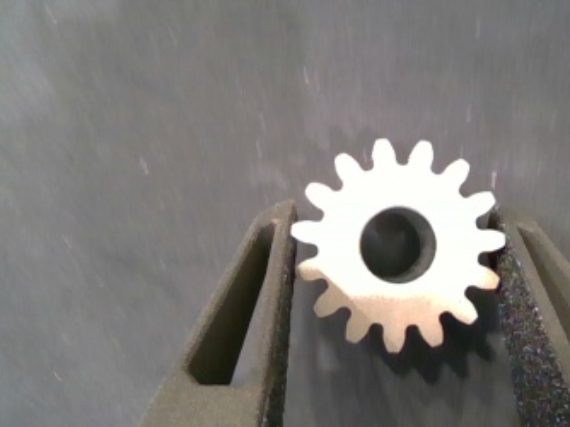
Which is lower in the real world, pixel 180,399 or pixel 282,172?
pixel 282,172

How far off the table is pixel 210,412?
2.6 inches

